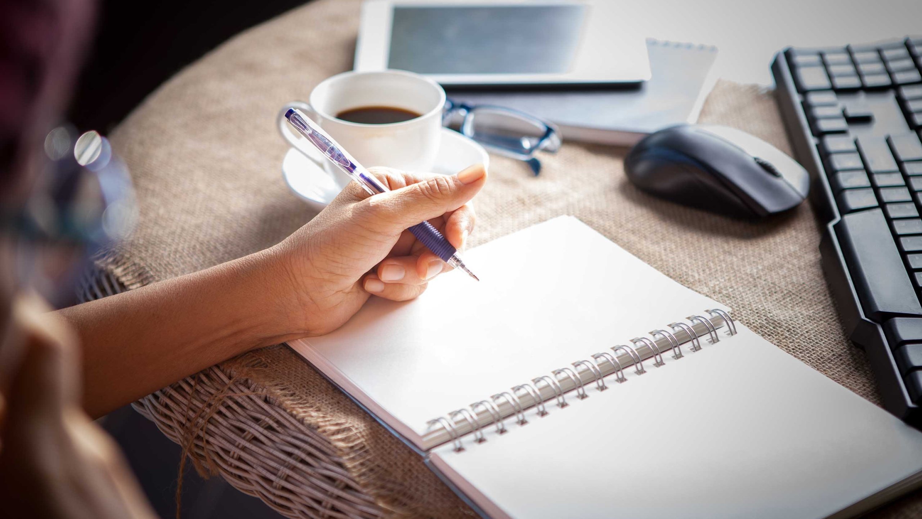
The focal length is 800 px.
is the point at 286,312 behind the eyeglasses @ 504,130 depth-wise no
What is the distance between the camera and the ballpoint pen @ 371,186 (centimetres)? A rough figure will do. 43 cm
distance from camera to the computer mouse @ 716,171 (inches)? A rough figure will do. 19 in
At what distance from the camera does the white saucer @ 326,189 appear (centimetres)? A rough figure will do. 49 cm
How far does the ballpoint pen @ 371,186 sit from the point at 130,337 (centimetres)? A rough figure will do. 14 cm
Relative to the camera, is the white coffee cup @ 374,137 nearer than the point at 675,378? no
